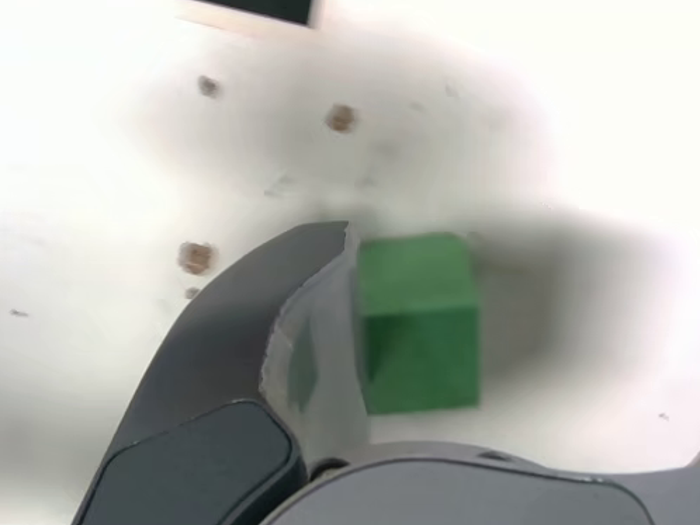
### What's the depth of the surface at column 314, row 191 in this frame? Answer in a sentence.
It's 16.3 centimetres away.

### Please tell me the depth of the surface at column 172, row 510 as seen from the camera. Tell me briefly.
6.3 centimetres from the camera.

### How far back from the lens is the surface at column 179, row 399? Tell me briefly.
Around 7.6 centimetres.

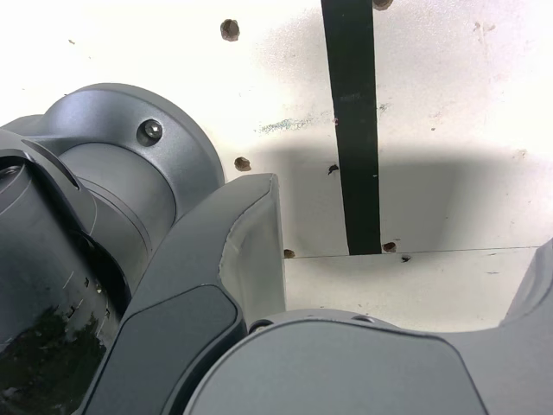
### What's the depth of the straight black tape strip at column 356, row 130 in this frame? Answer in a sentence.
It's 16.7 centimetres away.

### Please tell me the depth of the surface at column 517, row 162 as seen from the camera. Tell me briefly.
16.7 centimetres from the camera.

### How far back from the lens is the surface at column 136, row 183? Tell me briefly.
Around 15.7 centimetres.

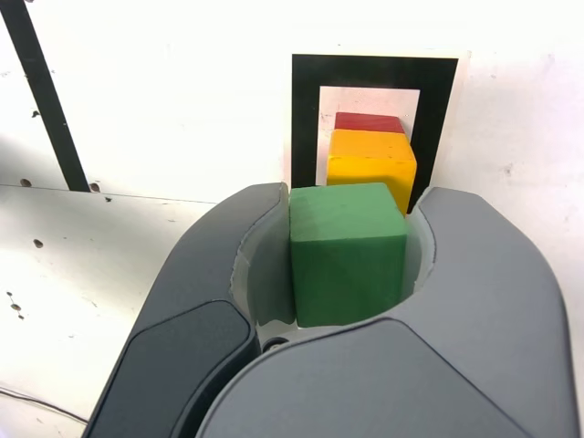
### What's the depth of the surface at column 255, row 61 in this frame? Answer in a sentence.
It's 22.2 centimetres away.

### Please tell me the depth of the surface at column 22, row 125 as seen from the camera. Tell me briefly.
27.1 centimetres from the camera.

### How far back from the lens is the red cube at column 369, row 120? Tell me briefly.
Around 21.7 centimetres.

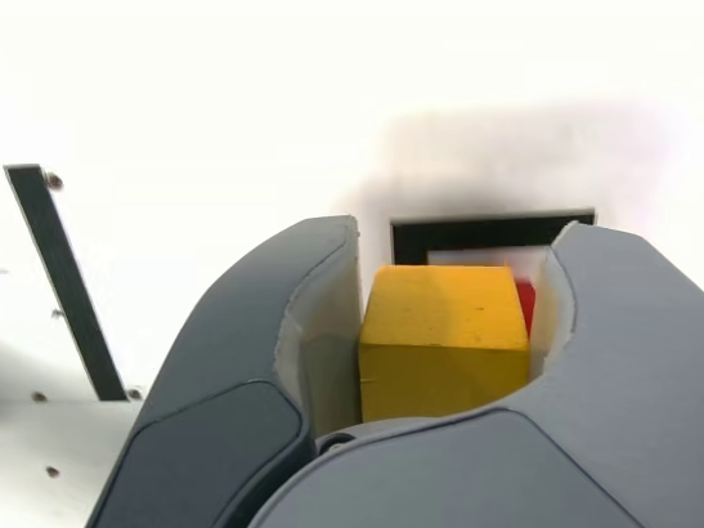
### What's the depth of the surface at column 16, row 263 in this frame? Answer in a sentence.
It's 27.5 centimetres away.

### Please tell me the depth of the surface at column 17, row 48 as seen from the camera. Tell me briefly.
22.7 centimetres from the camera.

### How far back from the lens is the surface at column 64, row 10? Tell me briefly.
Around 21.8 centimetres.

